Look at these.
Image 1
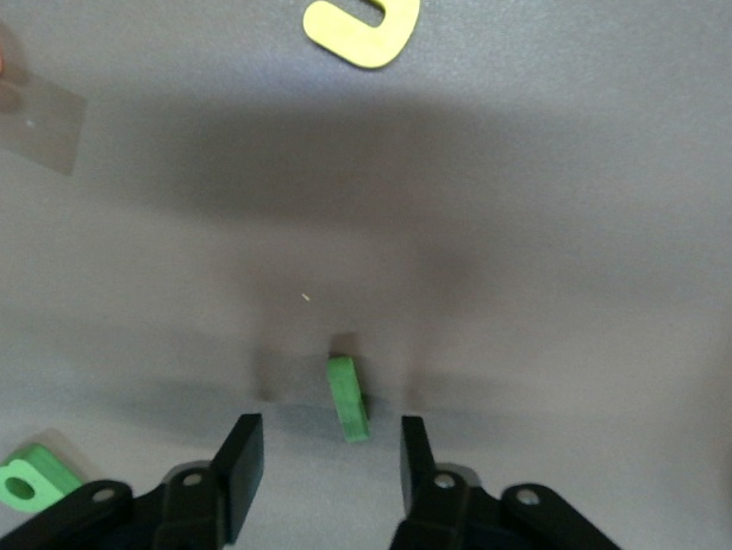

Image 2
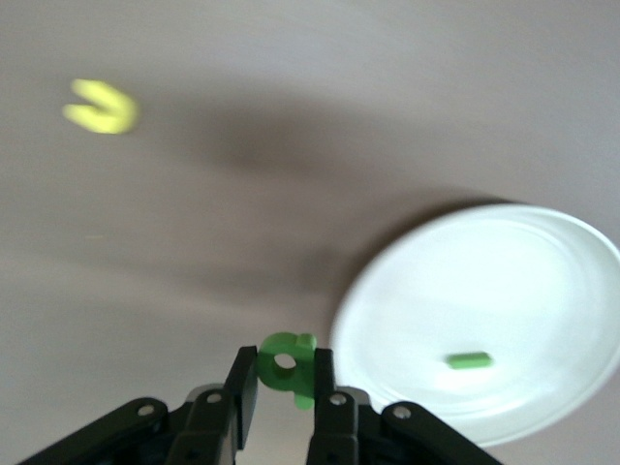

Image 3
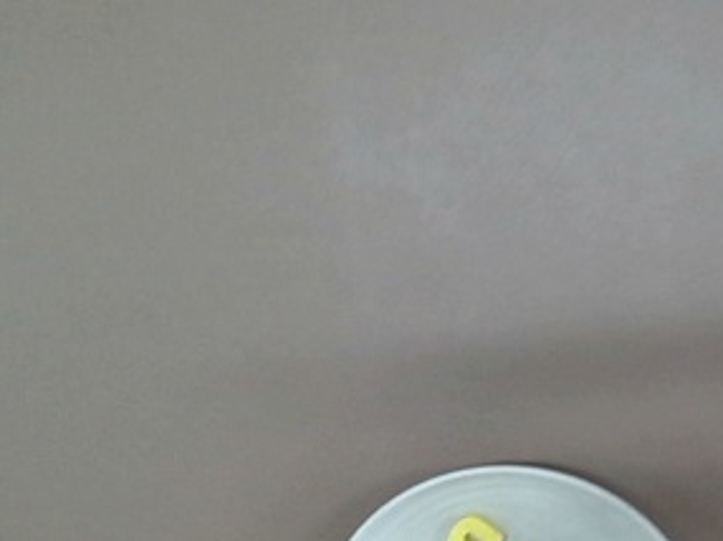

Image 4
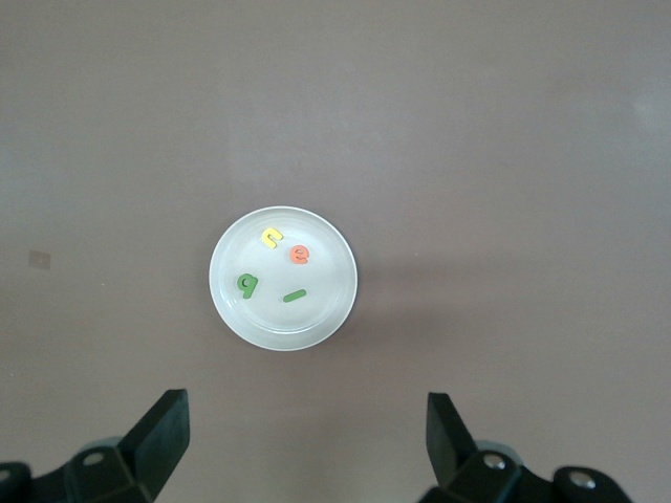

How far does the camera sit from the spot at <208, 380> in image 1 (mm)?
Around 158 mm.
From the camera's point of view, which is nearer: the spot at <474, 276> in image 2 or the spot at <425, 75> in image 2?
Going with the spot at <425, 75> in image 2.
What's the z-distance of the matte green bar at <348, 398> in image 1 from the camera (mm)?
Close to 152 mm.
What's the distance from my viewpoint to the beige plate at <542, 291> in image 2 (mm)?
That's 257 mm.
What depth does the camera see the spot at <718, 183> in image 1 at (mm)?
It's about 128 mm away.
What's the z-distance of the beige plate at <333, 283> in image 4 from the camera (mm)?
Around 560 mm.
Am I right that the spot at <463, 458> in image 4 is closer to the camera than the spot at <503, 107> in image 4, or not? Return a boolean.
True
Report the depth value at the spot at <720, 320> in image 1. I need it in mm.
It's about 143 mm away.
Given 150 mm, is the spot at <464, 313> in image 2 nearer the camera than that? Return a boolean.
False
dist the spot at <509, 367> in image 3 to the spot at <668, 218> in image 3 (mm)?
It's about 106 mm.
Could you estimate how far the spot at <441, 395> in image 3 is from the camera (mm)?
Close to 491 mm.
